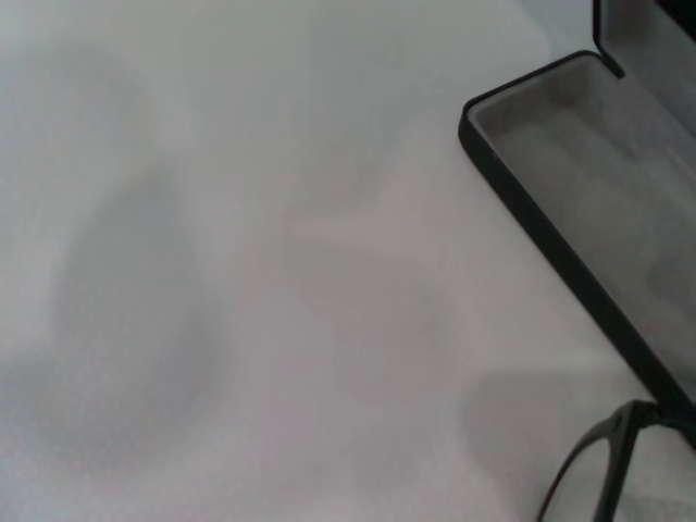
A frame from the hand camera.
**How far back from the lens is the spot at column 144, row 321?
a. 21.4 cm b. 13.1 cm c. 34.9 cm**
a

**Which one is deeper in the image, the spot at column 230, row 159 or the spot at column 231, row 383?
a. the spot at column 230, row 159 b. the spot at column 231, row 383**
a

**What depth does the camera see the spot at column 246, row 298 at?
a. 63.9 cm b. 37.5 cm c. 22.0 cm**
c

